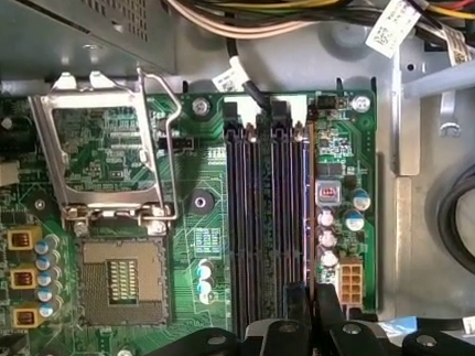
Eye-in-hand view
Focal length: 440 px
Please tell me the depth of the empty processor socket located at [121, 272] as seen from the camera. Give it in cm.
Roughly 20.3 cm.
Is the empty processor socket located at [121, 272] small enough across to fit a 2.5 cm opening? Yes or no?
No.
